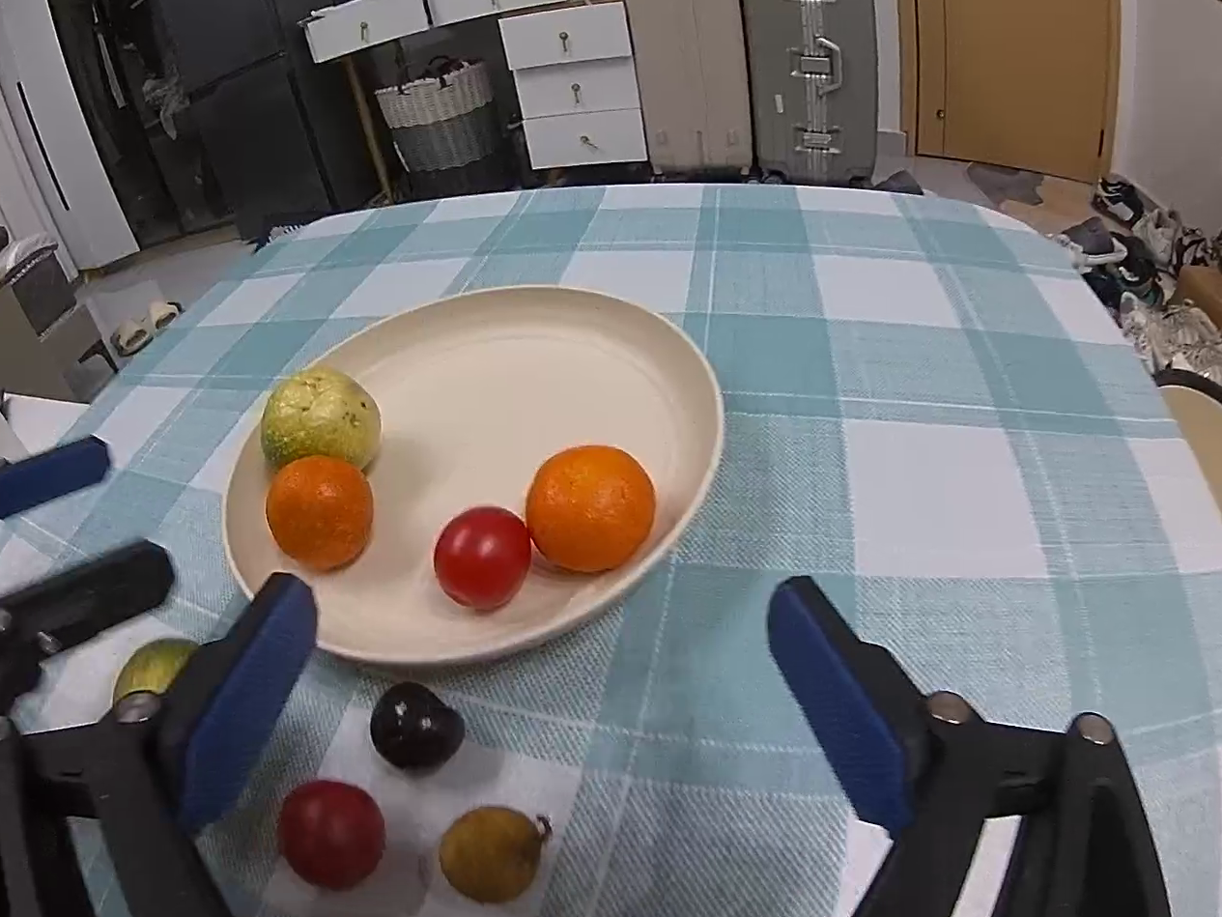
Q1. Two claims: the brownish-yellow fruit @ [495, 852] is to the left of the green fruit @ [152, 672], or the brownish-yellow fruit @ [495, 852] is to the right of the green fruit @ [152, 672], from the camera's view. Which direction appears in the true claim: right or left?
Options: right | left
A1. right

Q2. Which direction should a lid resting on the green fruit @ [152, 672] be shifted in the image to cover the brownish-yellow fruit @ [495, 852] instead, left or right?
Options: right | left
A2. right

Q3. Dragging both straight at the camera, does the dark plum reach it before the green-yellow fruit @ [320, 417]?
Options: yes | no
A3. yes

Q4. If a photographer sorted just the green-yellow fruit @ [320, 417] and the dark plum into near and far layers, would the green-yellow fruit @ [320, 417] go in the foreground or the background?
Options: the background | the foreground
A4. the background

